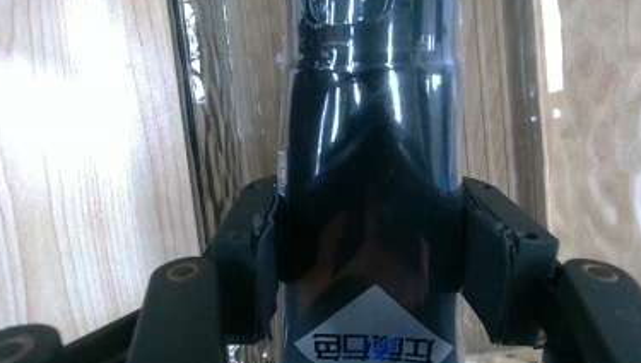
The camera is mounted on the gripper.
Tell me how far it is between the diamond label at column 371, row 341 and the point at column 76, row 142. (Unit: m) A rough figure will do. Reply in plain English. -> The distance of the diamond label at column 371, row 341 from the point at column 76, row 142 is about 0.16 meters.
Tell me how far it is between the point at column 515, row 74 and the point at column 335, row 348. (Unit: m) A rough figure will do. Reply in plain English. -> The distance of the point at column 515, row 74 from the point at column 335, row 348 is about 0.16 meters.
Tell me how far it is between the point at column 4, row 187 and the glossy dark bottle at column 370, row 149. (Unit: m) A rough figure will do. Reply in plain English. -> The distance of the point at column 4, row 187 from the glossy dark bottle at column 370, row 149 is about 0.19 meters.
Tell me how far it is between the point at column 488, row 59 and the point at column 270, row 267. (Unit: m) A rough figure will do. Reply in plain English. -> The distance of the point at column 488, row 59 from the point at column 270, row 267 is about 0.15 meters.
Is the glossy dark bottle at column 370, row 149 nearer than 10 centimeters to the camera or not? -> yes
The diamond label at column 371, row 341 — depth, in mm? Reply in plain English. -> Seen from the camera, the diamond label at column 371, row 341 lies at a depth of 84 millimeters.
